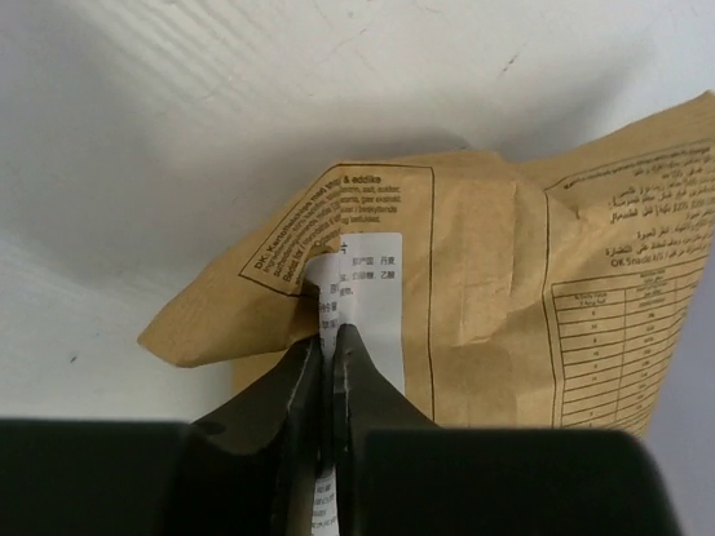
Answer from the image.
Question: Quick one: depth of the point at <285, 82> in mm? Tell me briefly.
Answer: 140 mm or so.

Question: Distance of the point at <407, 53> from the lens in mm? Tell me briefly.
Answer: The point at <407, 53> sits about 155 mm away.

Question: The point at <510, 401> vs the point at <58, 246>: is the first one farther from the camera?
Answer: yes

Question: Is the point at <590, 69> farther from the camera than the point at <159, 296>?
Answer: yes

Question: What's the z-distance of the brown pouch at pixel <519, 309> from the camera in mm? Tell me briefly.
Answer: I'd estimate 161 mm.

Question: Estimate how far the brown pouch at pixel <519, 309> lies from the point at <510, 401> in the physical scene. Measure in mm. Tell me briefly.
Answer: They're about 29 mm apart.

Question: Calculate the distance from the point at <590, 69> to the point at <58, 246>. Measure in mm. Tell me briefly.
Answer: Around 195 mm.

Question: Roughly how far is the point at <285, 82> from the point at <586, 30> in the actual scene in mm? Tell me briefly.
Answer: Roughly 119 mm.

